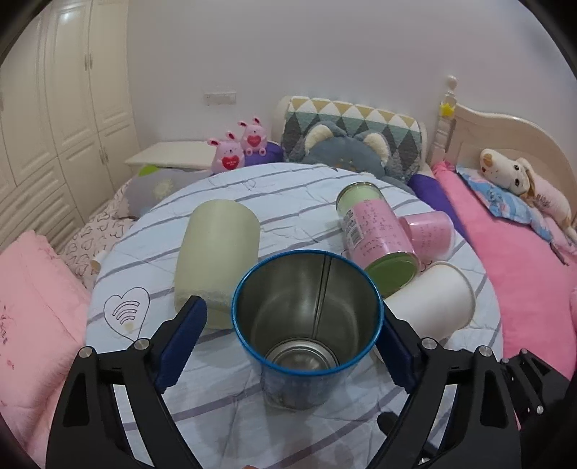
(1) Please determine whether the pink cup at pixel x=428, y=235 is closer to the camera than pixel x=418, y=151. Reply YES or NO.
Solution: YES.
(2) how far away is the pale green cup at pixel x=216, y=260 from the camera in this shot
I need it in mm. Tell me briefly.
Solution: Somewhere near 166 millimeters.
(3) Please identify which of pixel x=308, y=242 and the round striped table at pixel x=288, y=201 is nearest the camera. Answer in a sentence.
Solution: Pixel x=308, y=242 is closer to the camera.
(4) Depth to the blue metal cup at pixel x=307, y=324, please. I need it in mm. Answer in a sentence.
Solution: The blue metal cup at pixel x=307, y=324 sits about 136 millimeters away.
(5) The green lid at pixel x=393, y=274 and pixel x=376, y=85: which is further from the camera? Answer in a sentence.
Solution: The farther one is pixel x=376, y=85.
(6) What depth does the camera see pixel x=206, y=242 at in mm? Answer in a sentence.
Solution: Its depth is about 175 millimeters.
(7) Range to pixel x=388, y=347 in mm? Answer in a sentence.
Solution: Pixel x=388, y=347 sits about 79 millimeters away.
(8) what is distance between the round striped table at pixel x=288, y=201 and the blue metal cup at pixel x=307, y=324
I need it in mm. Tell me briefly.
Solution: approx 234 millimeters
